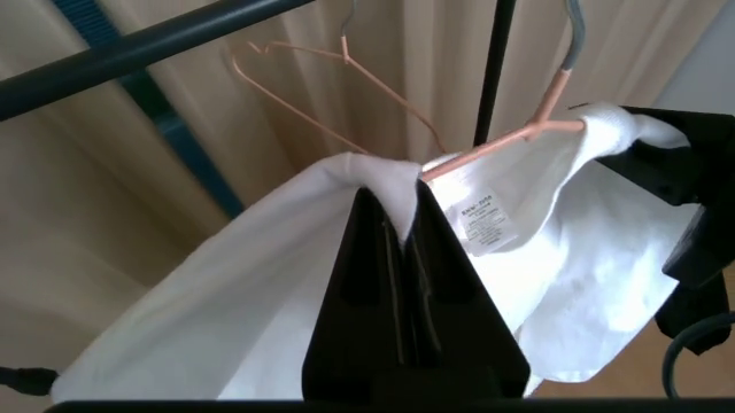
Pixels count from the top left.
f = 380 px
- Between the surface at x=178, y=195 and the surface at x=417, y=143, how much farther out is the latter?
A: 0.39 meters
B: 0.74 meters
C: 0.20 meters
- C
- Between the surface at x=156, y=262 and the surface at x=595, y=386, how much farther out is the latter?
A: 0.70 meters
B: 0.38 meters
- B
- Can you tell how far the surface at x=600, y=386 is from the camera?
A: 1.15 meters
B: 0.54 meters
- A
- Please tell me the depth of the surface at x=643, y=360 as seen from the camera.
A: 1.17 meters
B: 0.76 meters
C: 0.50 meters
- A
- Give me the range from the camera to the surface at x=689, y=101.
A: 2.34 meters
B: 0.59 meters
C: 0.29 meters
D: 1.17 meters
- D
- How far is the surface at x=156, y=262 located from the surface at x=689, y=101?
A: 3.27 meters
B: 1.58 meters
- B
